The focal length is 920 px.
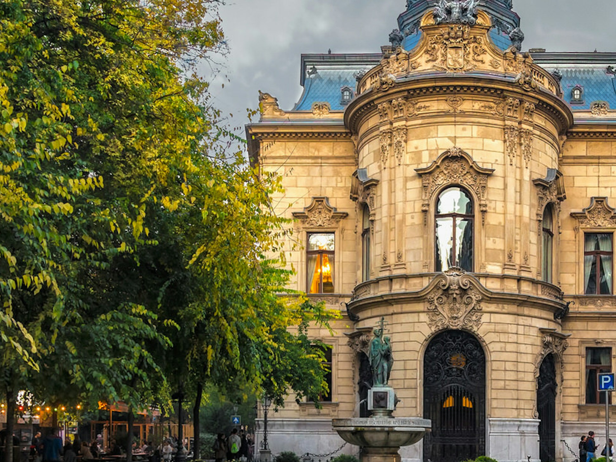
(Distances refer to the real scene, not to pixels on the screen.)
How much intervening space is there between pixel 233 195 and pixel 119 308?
312 centimetres

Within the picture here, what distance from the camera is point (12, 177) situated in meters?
13.0

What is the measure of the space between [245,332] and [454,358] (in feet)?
48.4

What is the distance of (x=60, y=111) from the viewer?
13.6 metres

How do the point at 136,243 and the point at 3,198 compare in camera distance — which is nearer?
the point at 3,198

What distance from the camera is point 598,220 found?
3849 centimetres

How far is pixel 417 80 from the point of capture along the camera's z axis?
34551 mm

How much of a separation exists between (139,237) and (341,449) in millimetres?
22301

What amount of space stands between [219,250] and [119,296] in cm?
271

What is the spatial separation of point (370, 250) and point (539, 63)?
1557cm

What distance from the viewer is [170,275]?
2011cm

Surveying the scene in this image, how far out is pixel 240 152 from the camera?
2092 centimetres

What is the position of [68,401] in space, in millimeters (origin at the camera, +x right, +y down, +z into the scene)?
(-4950, 3573, 19653)

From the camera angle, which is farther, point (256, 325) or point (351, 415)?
point (351, 415)

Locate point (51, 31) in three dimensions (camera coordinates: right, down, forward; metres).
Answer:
(-4.16, -3.25, 16.01)

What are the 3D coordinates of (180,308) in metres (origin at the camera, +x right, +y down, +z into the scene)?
(-2.70, 1.68, 20.07)

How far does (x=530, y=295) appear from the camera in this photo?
3383 cm

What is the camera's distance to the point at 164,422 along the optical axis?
77496 millimetres

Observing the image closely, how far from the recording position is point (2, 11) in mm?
14297

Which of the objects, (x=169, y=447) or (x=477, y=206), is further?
(x=169, y=447)

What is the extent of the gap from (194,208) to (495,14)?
29.8m

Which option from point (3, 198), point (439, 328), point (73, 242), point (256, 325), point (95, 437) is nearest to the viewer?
point (3, 198)

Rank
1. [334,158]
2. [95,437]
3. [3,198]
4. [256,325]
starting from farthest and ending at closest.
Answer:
[95,437] → [334,158] → [256,325] → [3,198]
